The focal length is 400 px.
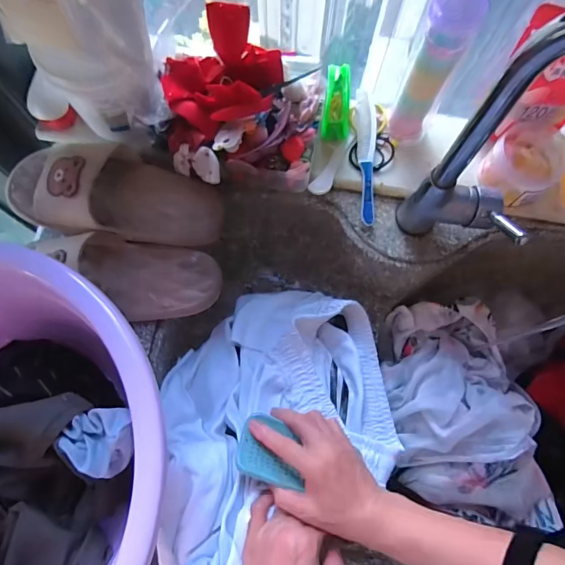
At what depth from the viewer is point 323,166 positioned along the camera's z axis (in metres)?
0.535

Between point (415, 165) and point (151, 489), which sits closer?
point (151, 489)

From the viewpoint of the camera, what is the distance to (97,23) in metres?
0.397

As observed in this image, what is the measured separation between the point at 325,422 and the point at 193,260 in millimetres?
251

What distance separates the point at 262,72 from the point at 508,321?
53.2cm

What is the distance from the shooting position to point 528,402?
596 millimetres

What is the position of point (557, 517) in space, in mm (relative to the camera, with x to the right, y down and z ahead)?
(365, 312, 535)

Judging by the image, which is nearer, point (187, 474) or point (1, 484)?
point (1, 484)

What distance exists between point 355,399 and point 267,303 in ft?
0.578

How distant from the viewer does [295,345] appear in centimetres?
53.0

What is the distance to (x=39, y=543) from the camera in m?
0.346

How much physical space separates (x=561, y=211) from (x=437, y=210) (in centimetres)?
17.4

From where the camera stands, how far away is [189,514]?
41.4 cm

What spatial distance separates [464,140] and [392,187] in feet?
0.527

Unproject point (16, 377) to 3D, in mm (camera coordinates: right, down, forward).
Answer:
(-272, 97, 406)

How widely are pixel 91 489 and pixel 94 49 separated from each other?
0.444 m

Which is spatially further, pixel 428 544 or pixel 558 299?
pixel 558 299

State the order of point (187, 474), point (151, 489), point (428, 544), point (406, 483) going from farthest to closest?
point (406, 483) → point (187, 474) → point (428, 544) → point (151, 489)

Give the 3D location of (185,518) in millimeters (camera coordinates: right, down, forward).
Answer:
(-101, 246, 414)

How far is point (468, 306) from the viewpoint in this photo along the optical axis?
0.608 metres

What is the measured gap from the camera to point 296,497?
0.399 m

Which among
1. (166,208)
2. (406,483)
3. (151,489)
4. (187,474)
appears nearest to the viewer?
(151,489)

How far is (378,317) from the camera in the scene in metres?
0.600
